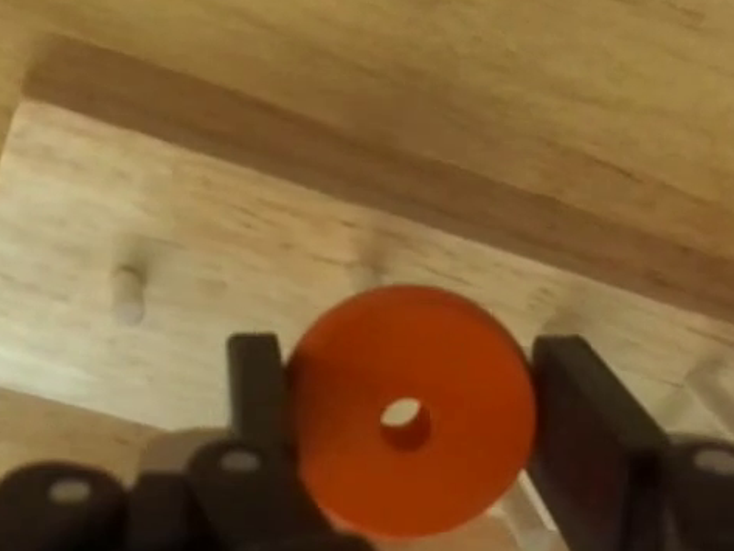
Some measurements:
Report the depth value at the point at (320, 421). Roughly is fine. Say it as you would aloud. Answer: six inches
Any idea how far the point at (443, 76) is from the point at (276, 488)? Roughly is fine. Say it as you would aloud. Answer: four inches
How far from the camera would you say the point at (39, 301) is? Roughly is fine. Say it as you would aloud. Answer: eight inches
